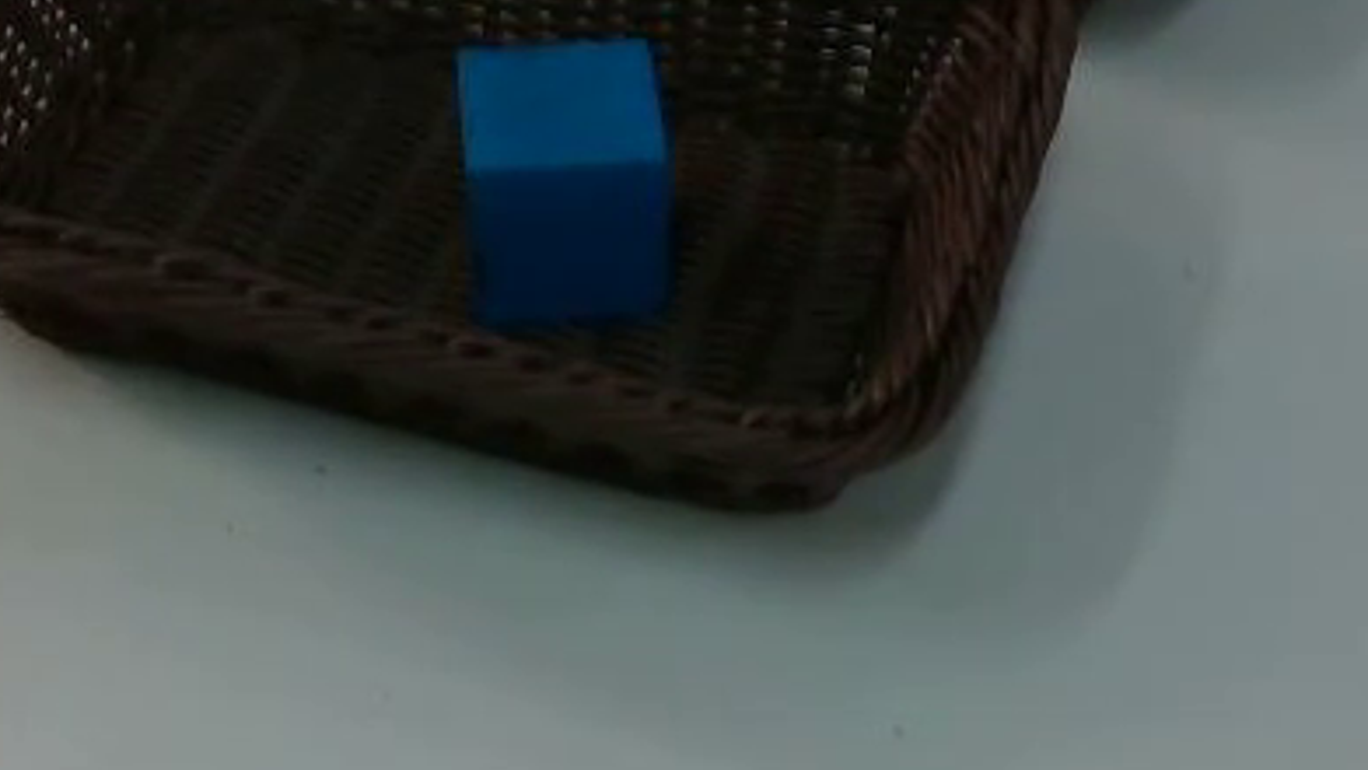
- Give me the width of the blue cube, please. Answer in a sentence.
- My estimate is 0.05 m.
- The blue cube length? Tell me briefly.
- About 0.07 m.
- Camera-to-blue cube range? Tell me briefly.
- About 0.51 m.
